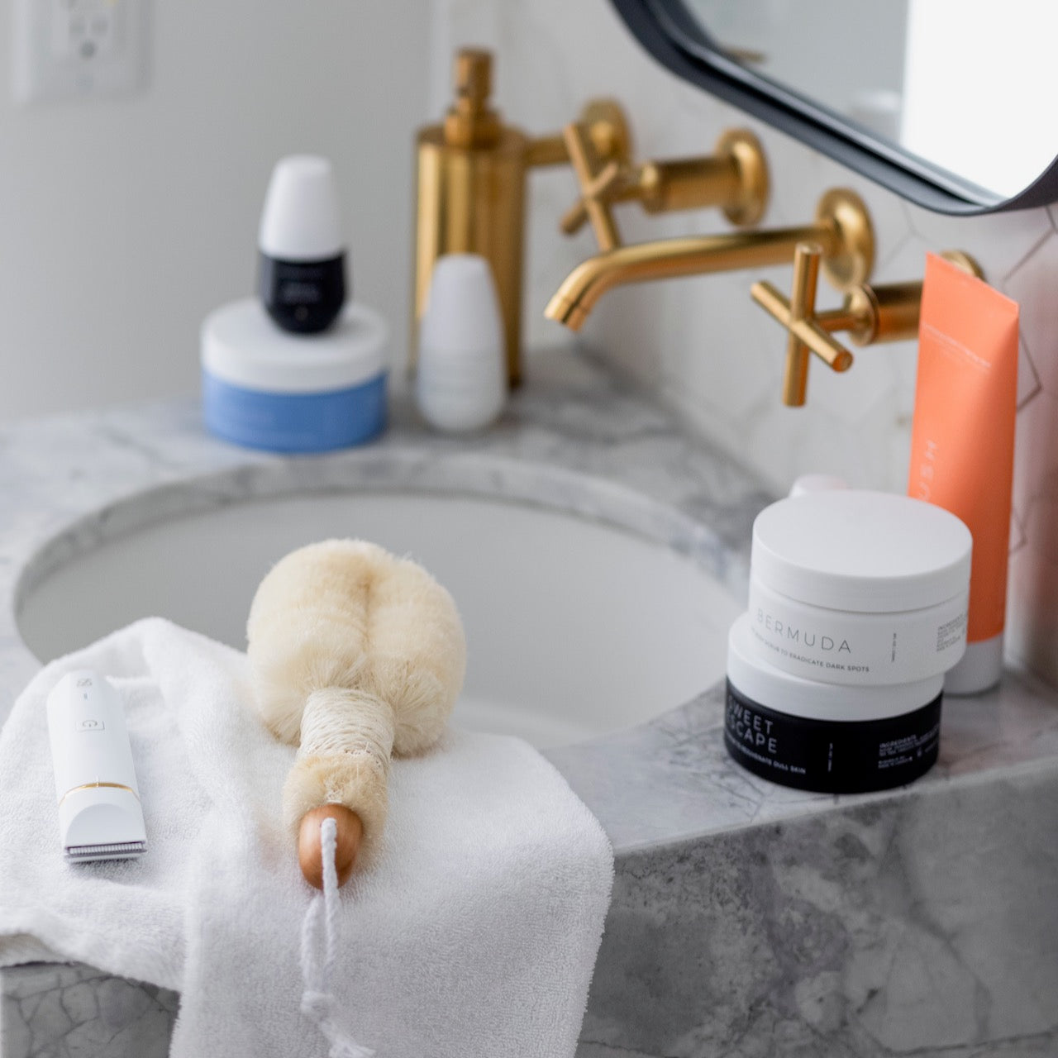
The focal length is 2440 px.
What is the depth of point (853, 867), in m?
0.916
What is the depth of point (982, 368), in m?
0.939
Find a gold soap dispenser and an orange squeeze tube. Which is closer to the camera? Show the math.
Gold soap dispenser: pixel (488, 188), depth ≈ 122.9 cm
Orange squeeze tube: pixel (968, 441), depth ≈ 95.1 cm
Compare the depths: 95.1 < 122.9
Closer to the camera: orange squeeze tube
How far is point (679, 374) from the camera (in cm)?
125.4
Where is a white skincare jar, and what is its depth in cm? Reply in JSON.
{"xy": [860, 588], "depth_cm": 87.1}
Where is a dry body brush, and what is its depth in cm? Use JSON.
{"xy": [351, 683], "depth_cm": 88.6}
